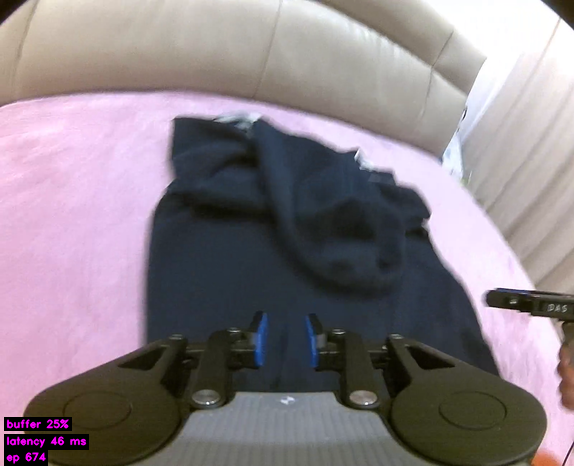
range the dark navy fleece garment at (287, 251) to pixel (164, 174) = 219 mm
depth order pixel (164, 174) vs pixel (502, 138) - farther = Pixel (502, 138)
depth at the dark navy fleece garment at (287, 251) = 356 mm
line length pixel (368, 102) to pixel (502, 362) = 809 mm
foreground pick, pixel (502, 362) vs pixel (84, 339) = Pixel (84, 339)
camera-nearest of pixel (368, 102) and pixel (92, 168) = Pixel (92, 168)
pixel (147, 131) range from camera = 417 mm
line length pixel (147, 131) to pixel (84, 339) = 386 mm
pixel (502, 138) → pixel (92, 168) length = 1828 mm
